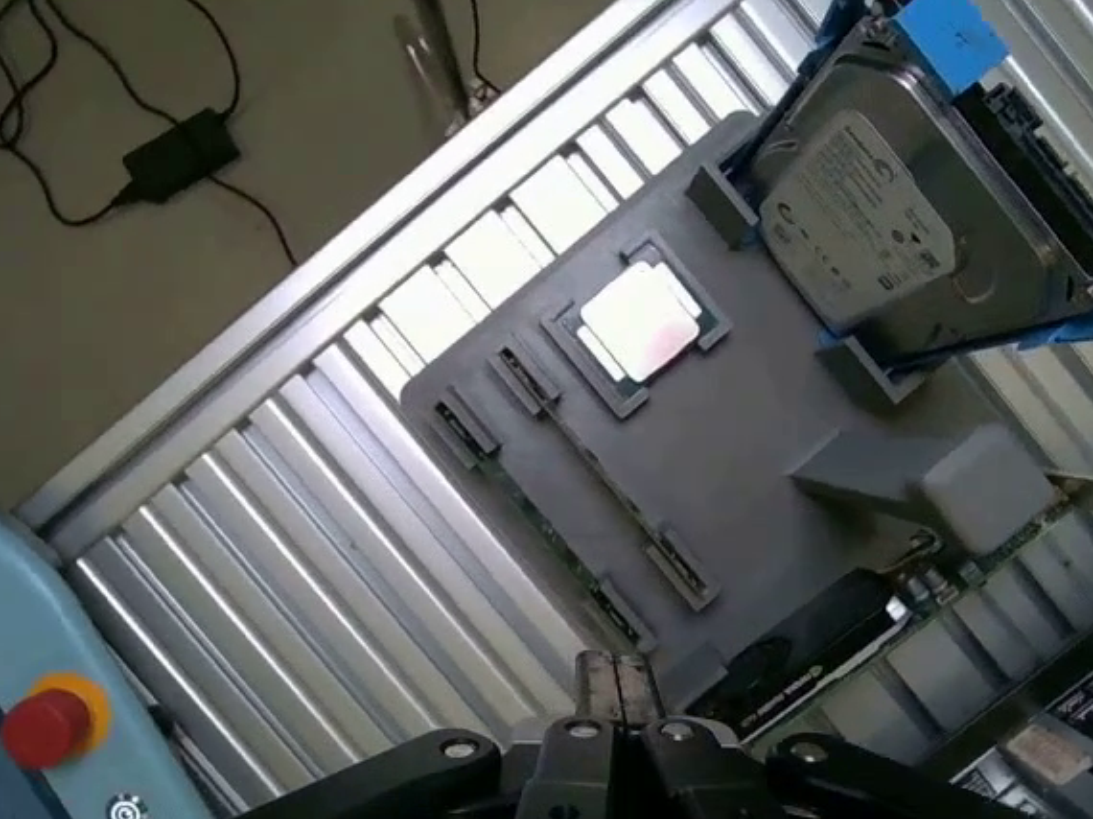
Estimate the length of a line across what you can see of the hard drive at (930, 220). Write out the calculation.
Actual size ≈ 10.0 cm
Edges: (817, 71), (1015, 332)
Apparent size = √((1015 - 817)² + (332 - 71)²) = 328 px
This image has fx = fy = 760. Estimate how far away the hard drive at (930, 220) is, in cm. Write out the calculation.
Distance from the camera = focal length · actual size / apparent size = 760 · 10.0 / 328 = 23.2 cm
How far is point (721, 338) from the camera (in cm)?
34.2
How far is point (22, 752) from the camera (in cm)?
29.6
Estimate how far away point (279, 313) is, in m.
0.351
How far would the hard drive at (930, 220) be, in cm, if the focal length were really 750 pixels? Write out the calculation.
Distance from the camera = focal length · actual size / apparent size = 750 · 10.0 / 328 = 22.9 cm
